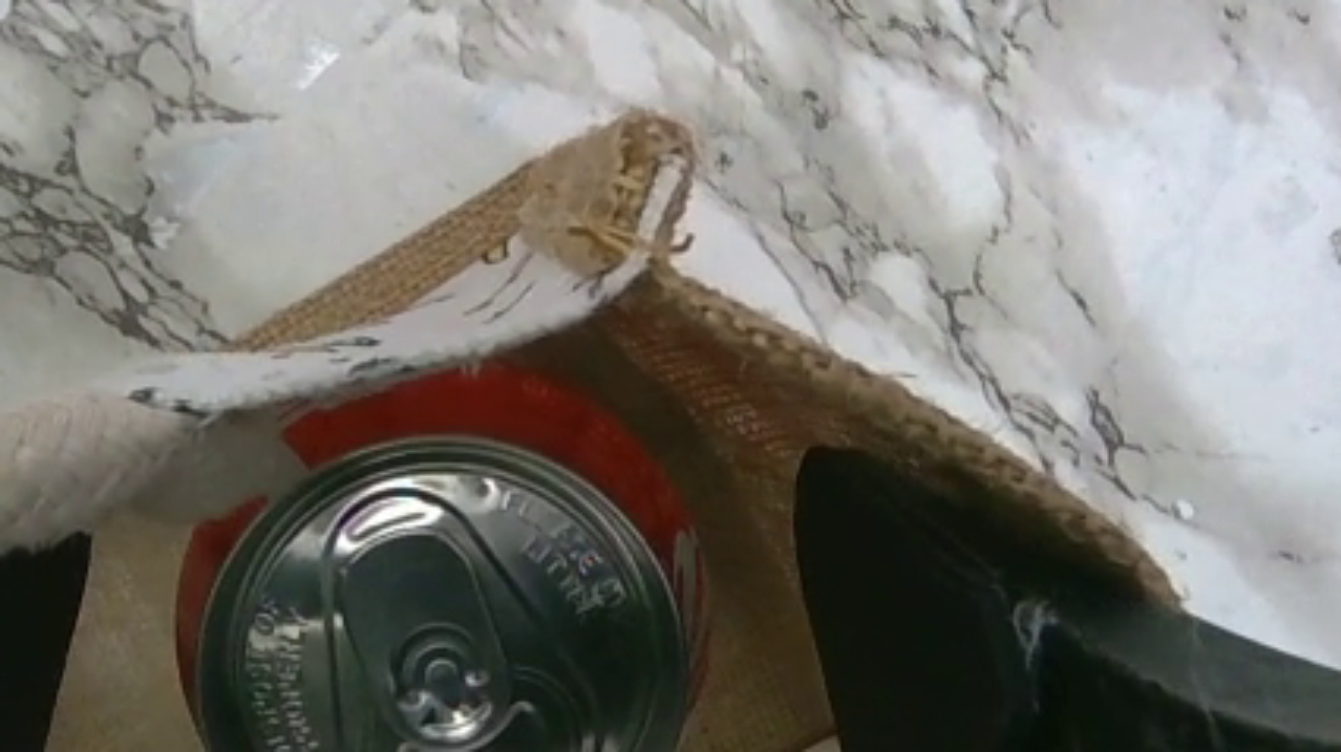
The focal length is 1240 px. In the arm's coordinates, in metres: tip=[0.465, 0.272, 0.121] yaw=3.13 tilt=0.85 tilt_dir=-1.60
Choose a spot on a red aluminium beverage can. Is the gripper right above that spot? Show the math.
Red aluminium beverage can: at (439, 665)
Spot straight below the gripper: (443, 469)
Offset right in the image ≈ 0.000 m
Offset up in the image ≈ -0.019 m
Image right, in the arm's axes = (cos(yaw), sin(yaw)) = (cos(3.13), sin(3.13)) = (-1.000, 0.012)
Image up, in the arm's axes = (-sin(yaw), cos(yaw)) = (-0.012, -1.000)
Move = offset right × image right + offset up × image up = 0.000 × (-1.000, 0.012) + (-0.019) × (-0.012, -1.000) = (0.000, 0.019) m
New position = tip + move = (0.465, 0.272) + (0.000, 0.019) = (0.465, 0.291) m
Length of the move = √(0.000² + 0.019²) = 0.019 m
Lined up (within 0.02 m)? 0.019 < 0.02, so yes
